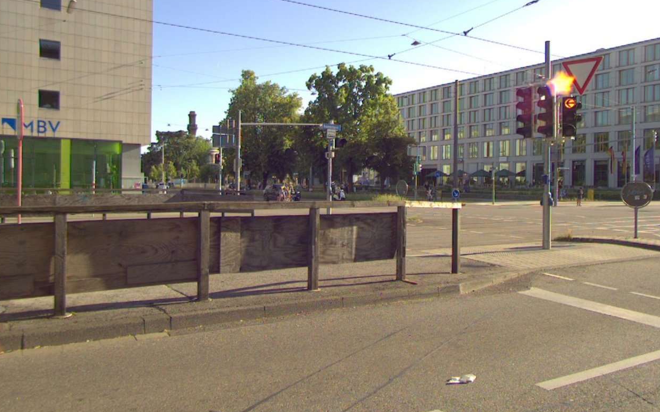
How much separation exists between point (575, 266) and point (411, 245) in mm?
3456

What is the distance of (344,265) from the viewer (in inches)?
331

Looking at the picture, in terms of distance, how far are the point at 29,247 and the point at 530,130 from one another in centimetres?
992

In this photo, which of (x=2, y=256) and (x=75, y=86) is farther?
(x=75, y=86)

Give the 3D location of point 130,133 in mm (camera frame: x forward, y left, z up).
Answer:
(37684, 14767, 5135)

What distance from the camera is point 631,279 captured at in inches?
327

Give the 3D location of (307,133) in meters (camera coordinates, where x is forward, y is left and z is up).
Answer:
(70.43, 3.12, 9.50)

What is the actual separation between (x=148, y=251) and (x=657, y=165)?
89.0m

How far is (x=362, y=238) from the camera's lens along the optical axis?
7.06 metres

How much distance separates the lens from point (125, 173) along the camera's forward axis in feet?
123

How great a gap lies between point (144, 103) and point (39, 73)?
23.3ft

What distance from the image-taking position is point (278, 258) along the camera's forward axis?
6.33 m

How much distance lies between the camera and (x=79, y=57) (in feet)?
117

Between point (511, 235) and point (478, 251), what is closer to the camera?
point (478, 251)

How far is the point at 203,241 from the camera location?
18.6ft

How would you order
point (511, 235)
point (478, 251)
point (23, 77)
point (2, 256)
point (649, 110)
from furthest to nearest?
point (649, 110) > point (23, 77) > point (511, 235) > point (478, 251) > point (2, 256)

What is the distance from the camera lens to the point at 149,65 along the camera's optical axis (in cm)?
3828

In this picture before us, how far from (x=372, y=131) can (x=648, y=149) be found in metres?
42.3

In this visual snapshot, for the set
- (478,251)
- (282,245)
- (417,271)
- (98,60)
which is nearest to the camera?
(282,245)

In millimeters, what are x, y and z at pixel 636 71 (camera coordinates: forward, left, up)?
(80498, -46689, 19691)

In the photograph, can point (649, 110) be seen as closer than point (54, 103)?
No

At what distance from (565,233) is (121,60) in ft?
109

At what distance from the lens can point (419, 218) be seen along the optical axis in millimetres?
19707
